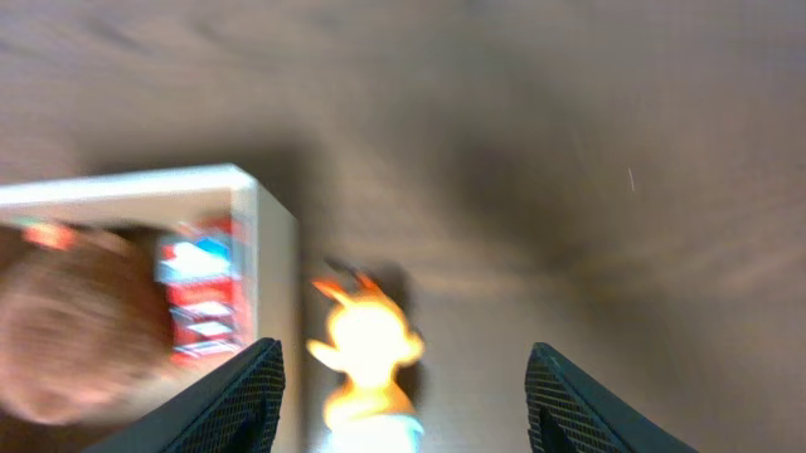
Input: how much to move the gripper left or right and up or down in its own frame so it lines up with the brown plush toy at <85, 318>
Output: It's 17.4 centimeters to the left and 6.8 centimeters down.
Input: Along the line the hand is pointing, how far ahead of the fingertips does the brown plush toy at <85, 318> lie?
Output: Around 10.8 centimeters forward.
